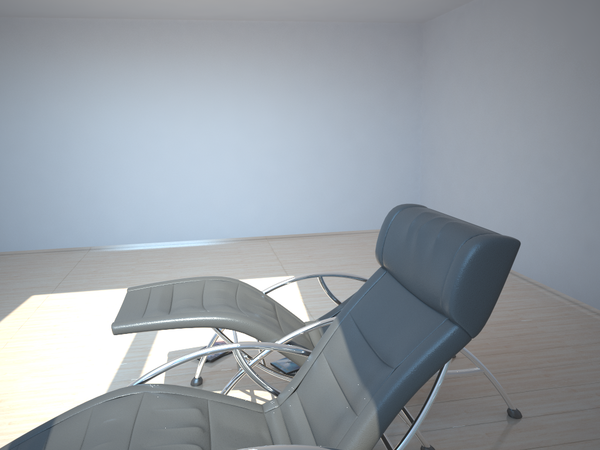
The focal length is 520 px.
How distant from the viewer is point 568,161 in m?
4.55

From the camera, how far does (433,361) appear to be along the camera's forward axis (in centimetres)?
161

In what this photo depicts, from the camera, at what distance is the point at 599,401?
9.78ft

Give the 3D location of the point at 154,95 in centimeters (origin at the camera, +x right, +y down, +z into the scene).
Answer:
(-189, -169, 676)

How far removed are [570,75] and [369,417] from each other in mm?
3996

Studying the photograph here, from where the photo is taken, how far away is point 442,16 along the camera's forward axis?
669 cm

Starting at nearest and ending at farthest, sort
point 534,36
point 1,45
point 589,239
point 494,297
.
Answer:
point 494,297, point 589,239, point 534,36, point 1,45

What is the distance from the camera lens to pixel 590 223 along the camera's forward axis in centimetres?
432

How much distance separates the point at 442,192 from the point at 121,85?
4.42 metres

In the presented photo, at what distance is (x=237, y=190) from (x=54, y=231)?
246cm

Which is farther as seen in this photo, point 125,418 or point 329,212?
point 329,212

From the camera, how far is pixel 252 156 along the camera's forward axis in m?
7.14

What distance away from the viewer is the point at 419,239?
1890 millimetres

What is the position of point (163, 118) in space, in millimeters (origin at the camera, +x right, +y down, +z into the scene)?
(-1793, -1400, 6839)

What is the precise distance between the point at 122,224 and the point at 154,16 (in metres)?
2.69

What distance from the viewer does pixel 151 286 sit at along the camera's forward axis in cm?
299

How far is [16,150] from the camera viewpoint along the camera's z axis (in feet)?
21.6

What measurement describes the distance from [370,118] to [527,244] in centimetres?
302

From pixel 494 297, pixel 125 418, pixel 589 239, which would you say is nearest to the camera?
pixel 494 297

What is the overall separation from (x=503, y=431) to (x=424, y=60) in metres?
5.74

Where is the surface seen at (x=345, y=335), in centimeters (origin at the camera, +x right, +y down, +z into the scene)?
(19, 45, 212)

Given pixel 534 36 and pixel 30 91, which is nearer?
pixel 534 36

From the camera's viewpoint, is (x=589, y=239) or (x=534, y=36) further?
(x=534, y=36)
